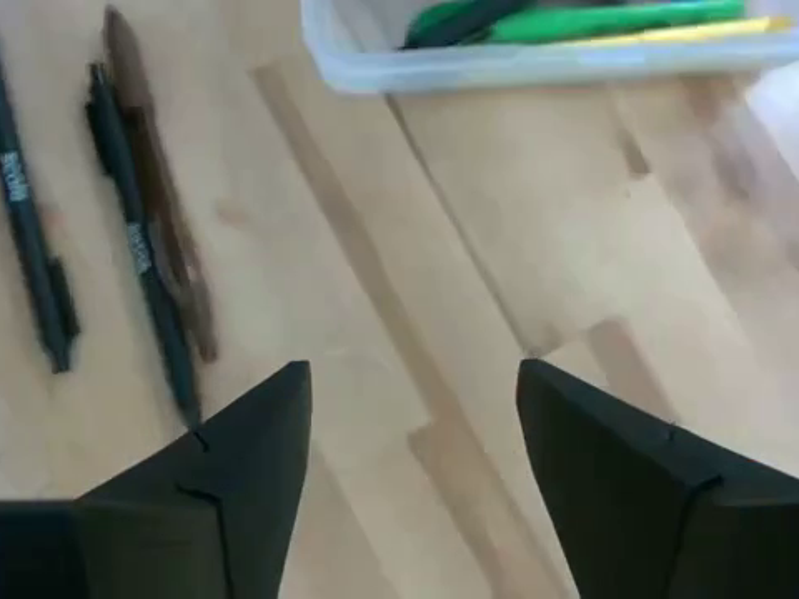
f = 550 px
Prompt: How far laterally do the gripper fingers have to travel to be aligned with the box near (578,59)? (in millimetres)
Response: 62 millimetres to the right

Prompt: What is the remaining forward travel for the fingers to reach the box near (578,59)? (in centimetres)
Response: about 11.9 centimetres

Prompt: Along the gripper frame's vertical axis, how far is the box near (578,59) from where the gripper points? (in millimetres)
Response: 69 millimetres up

